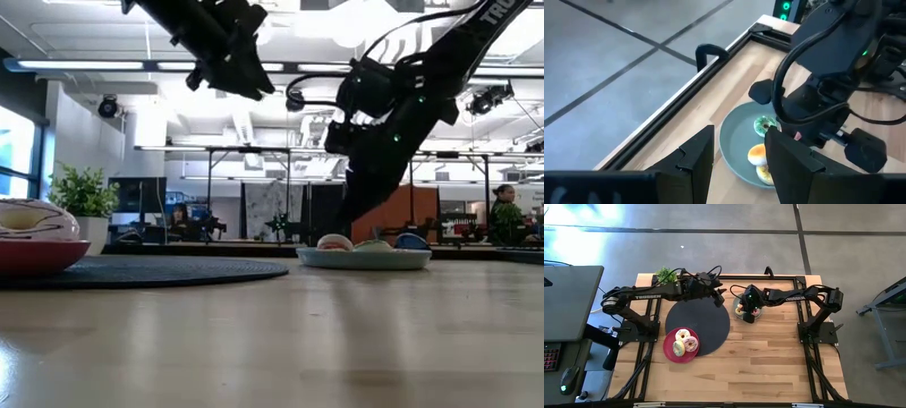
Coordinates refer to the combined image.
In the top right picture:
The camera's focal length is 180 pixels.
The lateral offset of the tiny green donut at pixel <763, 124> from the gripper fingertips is 68 mm to the right.
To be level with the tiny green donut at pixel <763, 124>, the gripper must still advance 252 mm.
